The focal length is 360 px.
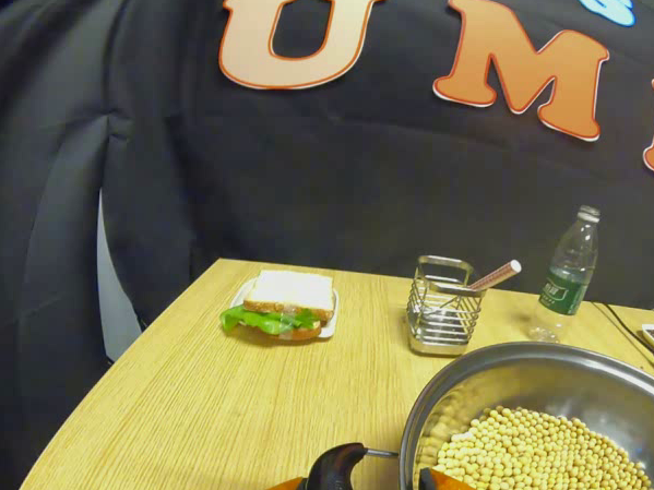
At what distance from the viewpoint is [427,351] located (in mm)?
382

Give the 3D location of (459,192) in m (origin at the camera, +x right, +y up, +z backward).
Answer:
(0.257, 0.126, -0.655)

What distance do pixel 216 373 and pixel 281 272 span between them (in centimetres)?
19.5

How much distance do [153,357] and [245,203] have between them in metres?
0.442

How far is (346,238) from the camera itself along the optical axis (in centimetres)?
71.3

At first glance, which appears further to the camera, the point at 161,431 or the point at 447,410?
the point at 161,431

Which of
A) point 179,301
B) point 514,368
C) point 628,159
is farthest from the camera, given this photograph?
point 628,159

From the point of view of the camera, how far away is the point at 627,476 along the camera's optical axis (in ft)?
0.413

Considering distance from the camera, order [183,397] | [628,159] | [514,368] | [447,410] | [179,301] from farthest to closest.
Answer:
[628,159] > [179,301] > [183,397] > [514,368] > [447,410]

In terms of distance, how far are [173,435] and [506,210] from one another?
27.78 inches

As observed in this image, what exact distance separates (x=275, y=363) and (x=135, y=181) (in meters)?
0.552

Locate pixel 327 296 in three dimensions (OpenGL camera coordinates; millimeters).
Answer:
(0, -70, -419)

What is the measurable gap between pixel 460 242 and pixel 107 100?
0.827 m

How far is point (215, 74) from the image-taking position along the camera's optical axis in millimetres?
600

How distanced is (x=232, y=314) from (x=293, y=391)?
0.120 m

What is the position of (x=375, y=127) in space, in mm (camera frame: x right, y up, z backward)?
(84, 256, -624)

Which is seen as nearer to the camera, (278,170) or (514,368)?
(514,368)

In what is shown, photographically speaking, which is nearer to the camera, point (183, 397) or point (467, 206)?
point (183, 397)

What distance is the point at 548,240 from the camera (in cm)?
65.8

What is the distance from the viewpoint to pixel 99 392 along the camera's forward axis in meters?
0.254

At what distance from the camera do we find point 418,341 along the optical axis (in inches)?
15.16

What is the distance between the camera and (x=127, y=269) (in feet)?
2.220

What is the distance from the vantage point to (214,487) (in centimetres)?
18.1
